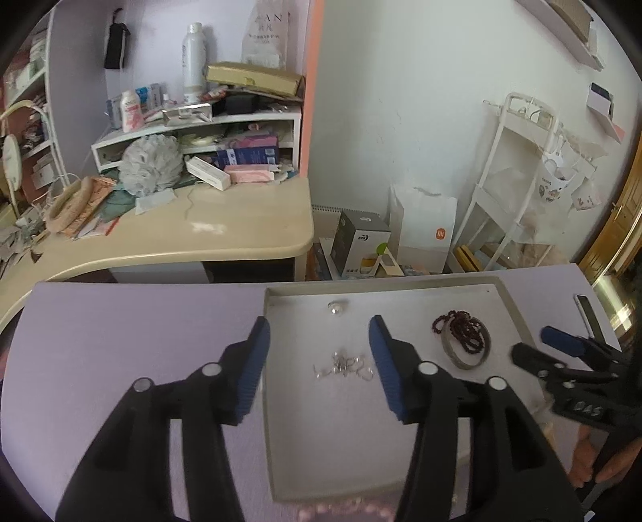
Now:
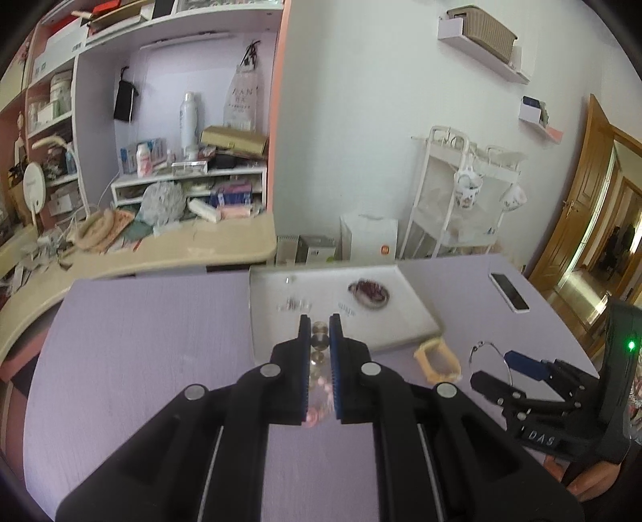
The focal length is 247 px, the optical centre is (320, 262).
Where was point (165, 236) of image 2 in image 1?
[150, 212]
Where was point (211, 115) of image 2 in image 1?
[226, 50]
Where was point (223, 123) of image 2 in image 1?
[241, 59]
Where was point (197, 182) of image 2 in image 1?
[201, 135]
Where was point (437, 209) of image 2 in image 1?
[511, 195]
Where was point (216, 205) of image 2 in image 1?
[224, 165]
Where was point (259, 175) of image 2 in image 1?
[289, 123]
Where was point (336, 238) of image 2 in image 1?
[383, 212]
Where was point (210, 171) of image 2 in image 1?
[216, 117]
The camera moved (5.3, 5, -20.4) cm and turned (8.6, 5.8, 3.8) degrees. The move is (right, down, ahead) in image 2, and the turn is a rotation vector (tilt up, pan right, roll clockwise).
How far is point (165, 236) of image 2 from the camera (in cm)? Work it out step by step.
Match in image 1: (150, 212)
Lens distortion: too large to triangulate
Depth ≈ 53.1 cm
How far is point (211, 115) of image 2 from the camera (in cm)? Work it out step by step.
Match in image 1: (226, 50)
Lens distortion: too large to triangulate
Depth ≈ 64.5 cm
